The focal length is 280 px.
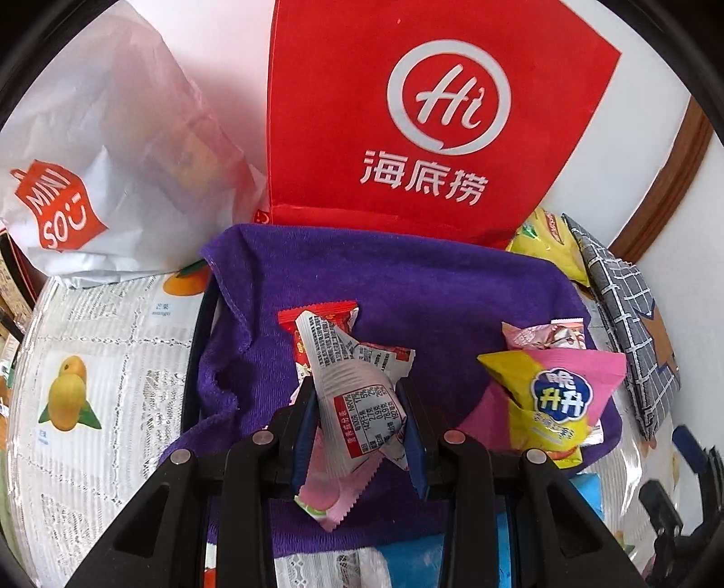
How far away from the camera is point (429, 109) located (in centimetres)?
13.5

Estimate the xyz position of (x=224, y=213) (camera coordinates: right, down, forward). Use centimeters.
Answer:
(-10.6, -8.1, 19.4)

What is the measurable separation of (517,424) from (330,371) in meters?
0.10

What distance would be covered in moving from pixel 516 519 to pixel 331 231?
0.20m

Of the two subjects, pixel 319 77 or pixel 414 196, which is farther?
pixel 414 196

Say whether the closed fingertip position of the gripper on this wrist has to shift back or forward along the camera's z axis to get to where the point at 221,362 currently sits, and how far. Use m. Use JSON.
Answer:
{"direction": "forward", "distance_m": 0.019}

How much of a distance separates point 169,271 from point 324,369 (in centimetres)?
18.3

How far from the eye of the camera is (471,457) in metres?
0.07

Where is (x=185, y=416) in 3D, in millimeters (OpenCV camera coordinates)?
(-89, 53, 117)

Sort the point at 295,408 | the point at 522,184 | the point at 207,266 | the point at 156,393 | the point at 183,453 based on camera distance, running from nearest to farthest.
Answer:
1. the point at 183,453
2. the point at 295,408
3. the point at 156,393
4. the point at 522,184
5. the point at 207,266

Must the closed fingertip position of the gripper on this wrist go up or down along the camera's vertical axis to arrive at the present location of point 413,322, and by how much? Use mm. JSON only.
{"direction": "up", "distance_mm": 28}

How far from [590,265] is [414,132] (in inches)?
12.36

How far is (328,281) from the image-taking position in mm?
218

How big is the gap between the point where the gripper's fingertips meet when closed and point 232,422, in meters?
0.07

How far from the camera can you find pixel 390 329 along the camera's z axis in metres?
0.21

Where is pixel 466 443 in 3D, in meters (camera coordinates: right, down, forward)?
(0.032, 0.038, 0.070)

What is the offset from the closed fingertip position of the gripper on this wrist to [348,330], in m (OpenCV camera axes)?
(-0.005, -0.024, 0.051)

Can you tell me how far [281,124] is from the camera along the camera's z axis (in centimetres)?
14.0

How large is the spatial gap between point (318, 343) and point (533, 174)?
0.21 m

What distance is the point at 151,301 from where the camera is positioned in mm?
182

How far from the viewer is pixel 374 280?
227 mm

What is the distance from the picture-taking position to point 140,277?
0.19 m

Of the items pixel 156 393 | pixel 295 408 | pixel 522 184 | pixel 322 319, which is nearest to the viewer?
pixel 295 408

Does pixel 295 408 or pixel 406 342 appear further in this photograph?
pixel 406 342

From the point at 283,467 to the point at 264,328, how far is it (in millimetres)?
130

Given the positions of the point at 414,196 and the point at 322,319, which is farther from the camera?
the point at 414,196

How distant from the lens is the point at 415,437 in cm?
7.8
